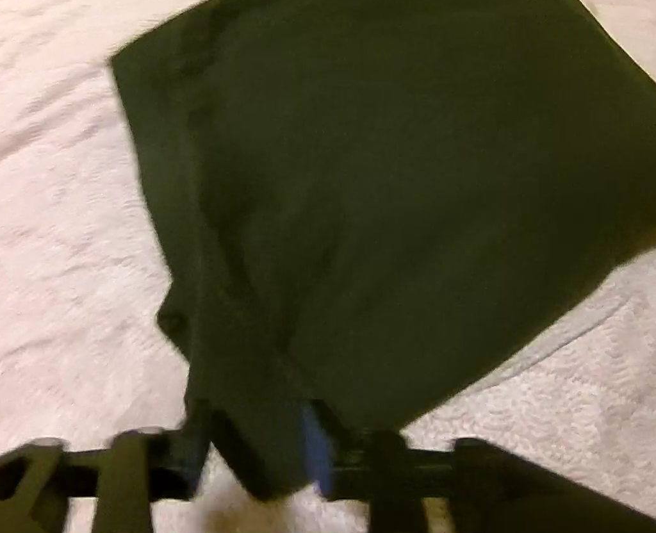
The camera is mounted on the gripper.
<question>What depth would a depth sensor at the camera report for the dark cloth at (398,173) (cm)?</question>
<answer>In camera coordinates, the dark cloth at (398,173) has a depth of 21.7 centimeters.</answer>
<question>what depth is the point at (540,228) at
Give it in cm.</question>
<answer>The point at (540,228) sits 21.0 centimeters from the camera.</answer>
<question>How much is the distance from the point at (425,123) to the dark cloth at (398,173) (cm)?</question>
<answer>The distance separating the point at (425,123) and the dark cloth at (398,173) is roughly 3.4 centimeters.</answer>
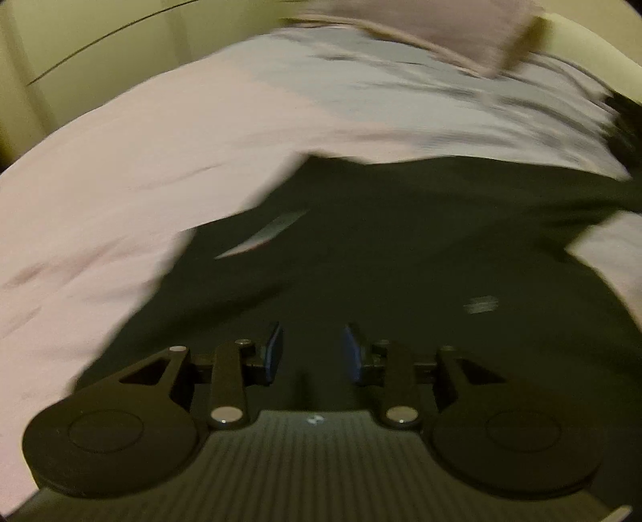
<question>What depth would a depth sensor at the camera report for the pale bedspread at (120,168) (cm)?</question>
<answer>In camera coordinates, the pale bedspread at (120,168) has a depth of 36.0 centimeters.</answer>
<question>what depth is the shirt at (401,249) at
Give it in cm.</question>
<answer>The shirt at (401,249) sits 24.8 centimeters from the camera.</answer>
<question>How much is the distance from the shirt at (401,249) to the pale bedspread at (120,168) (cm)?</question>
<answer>The distance separating the shirt at (401,249) and the pale bedspread at (120,168) is roughly 41.3 centimeters.</answer>
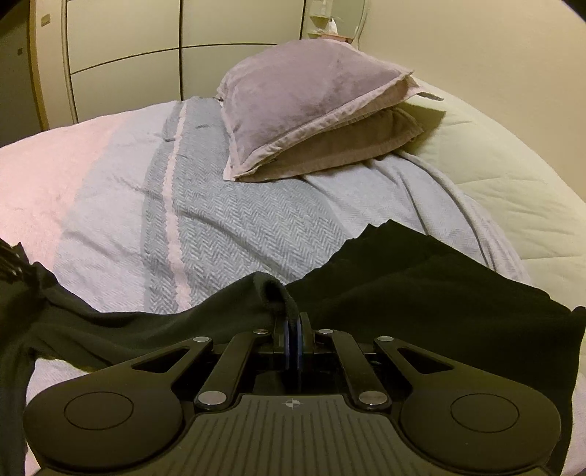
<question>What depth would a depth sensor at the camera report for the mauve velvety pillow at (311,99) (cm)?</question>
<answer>In camera coordinates, the mauve velvety pillow at (311,99) has a depth of 42.8 centimeters.</answer>
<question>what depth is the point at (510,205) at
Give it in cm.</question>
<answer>The point at (510,205) sits 35.6 centimeters from the camera.</answer>
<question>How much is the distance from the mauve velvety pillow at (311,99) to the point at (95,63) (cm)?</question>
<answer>The distance separating the mauve velvety pillow at (311,99) and the point at (95,63) is roughly 170.2 centimeters.</answer>
